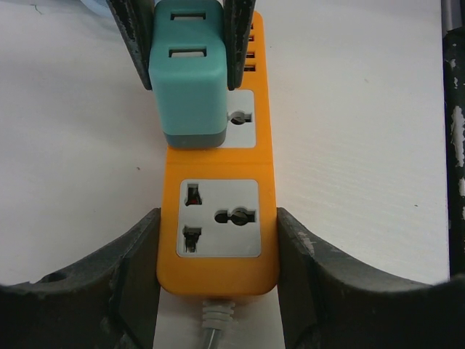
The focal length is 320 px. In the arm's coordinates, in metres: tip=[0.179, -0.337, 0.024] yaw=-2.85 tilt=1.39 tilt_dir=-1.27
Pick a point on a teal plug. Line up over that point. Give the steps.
Teal plug: at (189, 87)
Where the gripper would land: (220, 214)
Offset right in the image ~ -0.008 m
Offset up in the image ~ 0.019 m
Image right, in the arm's axes = (cos(yaw), sin(yaw)) = (cos(-2.85), sin(-2.85)) = (-0.958, -0.287)
Image up, in the arm's axes = (-sin(yaw), cos(yaw)) = (0.287, -0.958)
Move = offset right * image right + offset up * image up = -0.008 * (-0.958, -0.287) + 0.019 * (0.287, -0.958) = (0.013, -0.016) m
New position = tip + move = (0.179, -0.337) + (0.013, -0.016) = (0.192, -0.353) m
Distance to move = sqrt(0.013**2 + (-0.016)**2) = 0.021 m
Lined up to begin with (within 0.02 m)? 0.021 >= 0.02, so no
